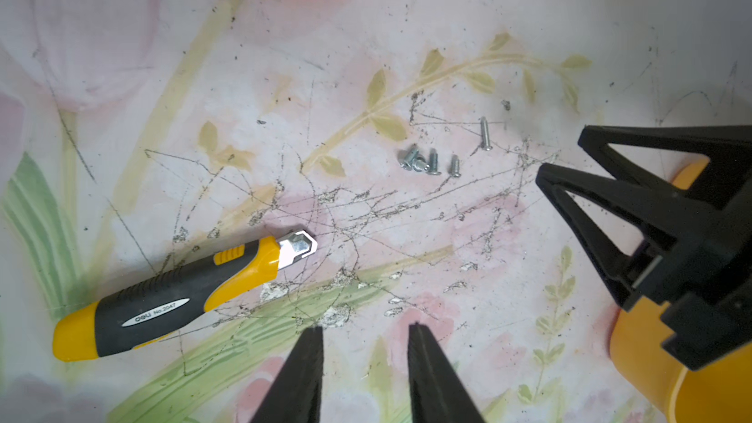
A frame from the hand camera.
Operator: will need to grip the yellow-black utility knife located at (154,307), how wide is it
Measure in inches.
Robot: 1.3
